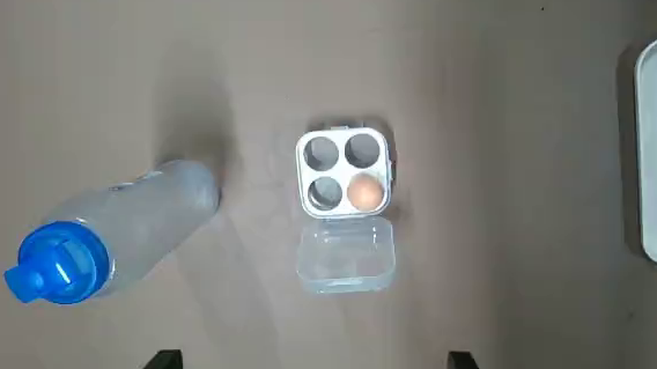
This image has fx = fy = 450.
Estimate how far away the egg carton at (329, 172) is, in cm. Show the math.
True span ≈ 10.8 cm
Endpoints: (297, 172), (391, 172)
Span in pixels = 391 - 297 = 94 px
Distance from the camera = focal length · true span / span in pixels = 450 · 10.8 / 94 = 51.7 cm
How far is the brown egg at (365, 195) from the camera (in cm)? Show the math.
True span ≈ 4.2 cm
Endpoints: (365, 174), (365, 211)
Span in pixels = 211 - 174 = 37 px
Distance from the camera = focal length · true span / span in pixels = 450 · 4.2 / 37 = 51.1 cm
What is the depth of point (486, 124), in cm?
52.3
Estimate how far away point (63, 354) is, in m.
0.63
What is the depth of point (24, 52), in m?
0.53
